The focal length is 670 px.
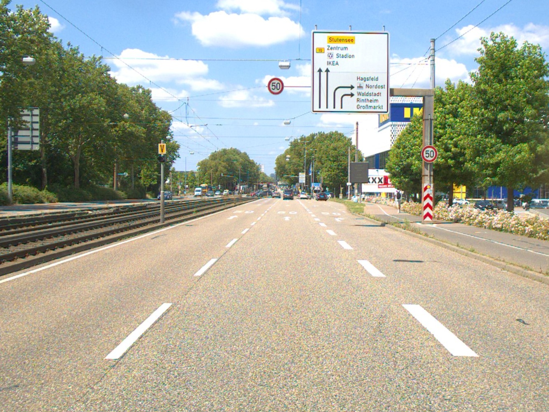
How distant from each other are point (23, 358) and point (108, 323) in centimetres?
168

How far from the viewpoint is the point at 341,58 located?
29.5m

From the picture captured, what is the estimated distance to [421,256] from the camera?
16.8 metres

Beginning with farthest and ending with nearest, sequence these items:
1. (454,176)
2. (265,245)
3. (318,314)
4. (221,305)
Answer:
(454,176)
(265,245)
(221,305)
(318,314)

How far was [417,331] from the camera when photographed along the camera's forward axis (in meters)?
7.57

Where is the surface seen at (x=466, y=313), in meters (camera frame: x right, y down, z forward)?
(2.55, 1.36, 8.76)

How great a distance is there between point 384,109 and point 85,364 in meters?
24.9

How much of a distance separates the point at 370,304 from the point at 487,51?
21.7 meters

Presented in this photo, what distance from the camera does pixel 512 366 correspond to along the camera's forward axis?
6092mm

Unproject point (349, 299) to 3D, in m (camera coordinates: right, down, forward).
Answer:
(1.11, 1.31, 9.78)

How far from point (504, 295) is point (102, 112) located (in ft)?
208

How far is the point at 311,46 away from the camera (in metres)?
29.1

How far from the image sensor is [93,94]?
7093cm

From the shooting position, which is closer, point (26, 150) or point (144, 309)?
point (144, 309)

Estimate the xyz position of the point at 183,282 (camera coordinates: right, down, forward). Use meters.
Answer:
(-1.54, 1.24, 11.39)

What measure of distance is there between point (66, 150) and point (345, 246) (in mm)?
66945

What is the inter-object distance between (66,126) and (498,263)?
195ft

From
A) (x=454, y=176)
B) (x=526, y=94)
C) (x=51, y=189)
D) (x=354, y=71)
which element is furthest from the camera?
(x=51, y=189)

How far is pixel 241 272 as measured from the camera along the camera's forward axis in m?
12.9

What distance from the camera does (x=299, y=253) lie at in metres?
16.9

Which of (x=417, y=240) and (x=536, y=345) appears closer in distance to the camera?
(x=536, y=345)

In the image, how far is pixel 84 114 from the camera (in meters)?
69.3

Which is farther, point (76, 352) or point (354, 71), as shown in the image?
point (354, 71)
